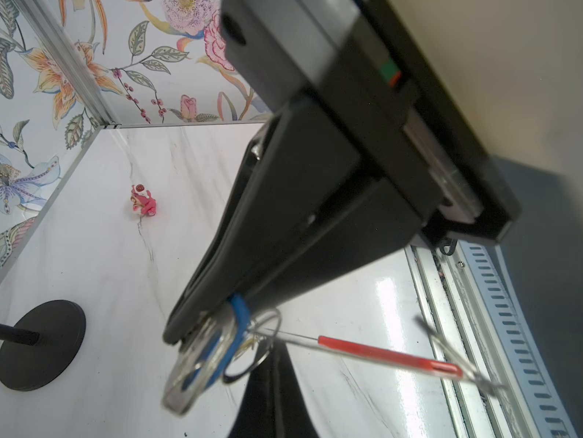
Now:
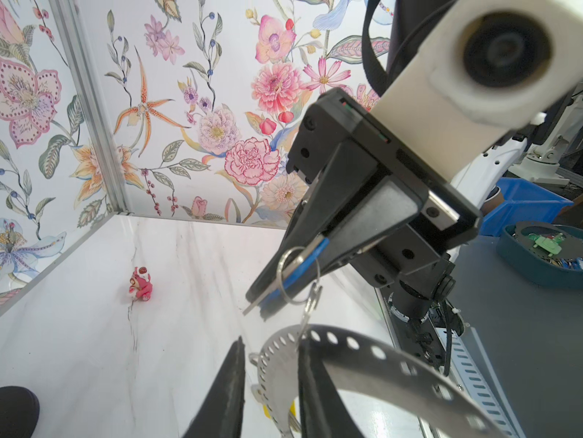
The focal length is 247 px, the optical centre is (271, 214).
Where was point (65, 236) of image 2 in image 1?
[58, 161]
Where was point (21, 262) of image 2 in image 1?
[25, 192]
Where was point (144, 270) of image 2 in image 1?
[141, 187]
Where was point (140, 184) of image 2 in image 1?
[117, 89]
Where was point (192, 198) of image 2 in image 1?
[178, 98]
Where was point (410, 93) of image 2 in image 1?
out of view
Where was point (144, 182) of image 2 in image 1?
[121, 86]
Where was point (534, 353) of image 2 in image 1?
[547, 223]
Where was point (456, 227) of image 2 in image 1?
moved
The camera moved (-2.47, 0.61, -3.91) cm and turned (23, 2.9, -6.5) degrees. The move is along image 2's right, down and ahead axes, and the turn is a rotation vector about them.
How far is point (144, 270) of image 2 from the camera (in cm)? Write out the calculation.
In image 1: (141, 187)
Lens distortion: small
Without the rotation = (141, 187) rotated by (-23, -2.9, 6.5) degrees = (119, 272)
Shift in x = 119 - 144 = -25 px
Pixels from centre = 119 - 271 = -152 px
Depth = (focal length * move right - pixels from centre * move ahead) / shift = (247 * (-2.47) - (-152) * (-3.91)) / (-25) = (-610.09 - 594.32) / (-25) = -1204.41 / (-25) = 48.2 cm
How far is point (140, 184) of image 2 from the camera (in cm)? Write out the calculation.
In image 1: (117, 89)
Lens distortion: small, but non-square pixels can throw off triangulation
Depth: about 76.6 cm
